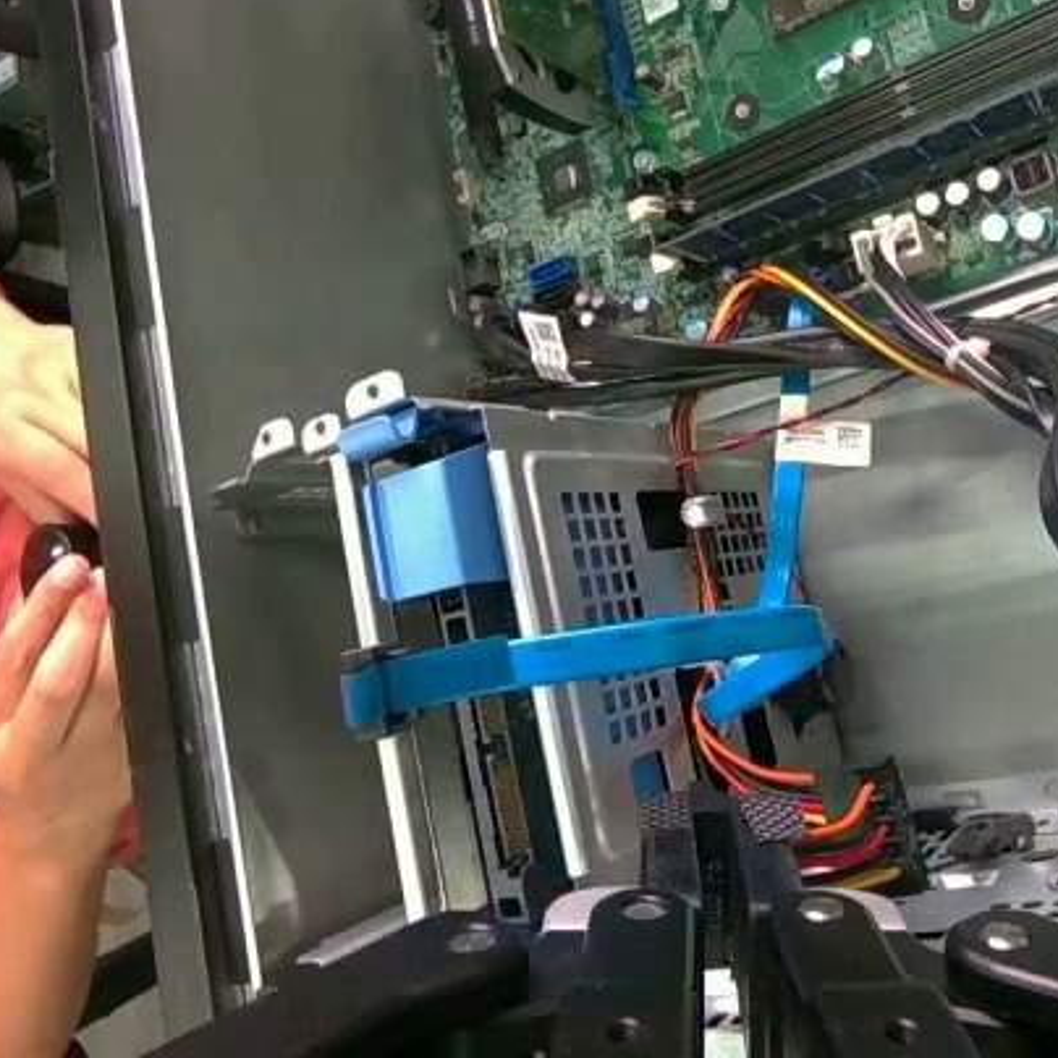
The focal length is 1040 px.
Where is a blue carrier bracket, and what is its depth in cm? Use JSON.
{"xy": [388, 684], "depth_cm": 15.6}
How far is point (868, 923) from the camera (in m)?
0.11
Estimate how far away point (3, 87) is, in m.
1.93
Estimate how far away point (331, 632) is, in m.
0.29
